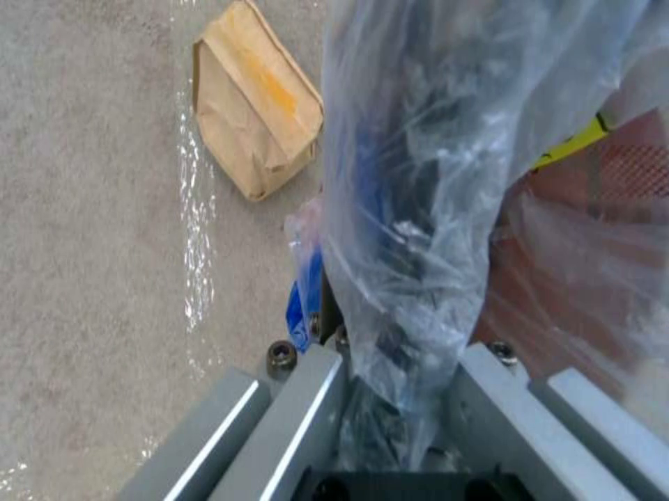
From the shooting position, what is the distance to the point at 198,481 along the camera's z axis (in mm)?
65

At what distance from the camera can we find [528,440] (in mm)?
67

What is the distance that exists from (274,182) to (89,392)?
28.9cm

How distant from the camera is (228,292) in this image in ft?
1.440

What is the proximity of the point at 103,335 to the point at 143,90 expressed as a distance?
0.225m

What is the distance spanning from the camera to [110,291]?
0.405 meters

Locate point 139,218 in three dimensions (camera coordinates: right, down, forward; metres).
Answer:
(-0.237, -0.028, 0.411)

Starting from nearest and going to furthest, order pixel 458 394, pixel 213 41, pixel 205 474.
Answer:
pixel 205 474 < pixel 458 394 < pixel 213 41

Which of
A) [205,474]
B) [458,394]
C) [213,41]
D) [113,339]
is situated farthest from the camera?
[113,339]

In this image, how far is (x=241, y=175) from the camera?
414 mm

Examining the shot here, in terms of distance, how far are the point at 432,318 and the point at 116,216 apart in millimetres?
429

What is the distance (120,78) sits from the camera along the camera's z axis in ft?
1.323

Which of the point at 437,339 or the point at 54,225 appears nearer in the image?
the point at 437,339

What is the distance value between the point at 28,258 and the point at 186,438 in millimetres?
448

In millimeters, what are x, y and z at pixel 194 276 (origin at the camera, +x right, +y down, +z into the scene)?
(-176, 26, 428)

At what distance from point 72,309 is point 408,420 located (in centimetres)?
44.7

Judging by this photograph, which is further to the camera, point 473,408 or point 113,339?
point 113,339

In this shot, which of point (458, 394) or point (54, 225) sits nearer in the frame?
point (458, 394)

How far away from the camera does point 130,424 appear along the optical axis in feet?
1.356

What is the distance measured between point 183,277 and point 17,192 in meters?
0.189

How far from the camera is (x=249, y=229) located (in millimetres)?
444

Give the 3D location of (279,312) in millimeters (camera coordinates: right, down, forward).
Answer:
(-73, 63, 456)

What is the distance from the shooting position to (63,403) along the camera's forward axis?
0.395 meters
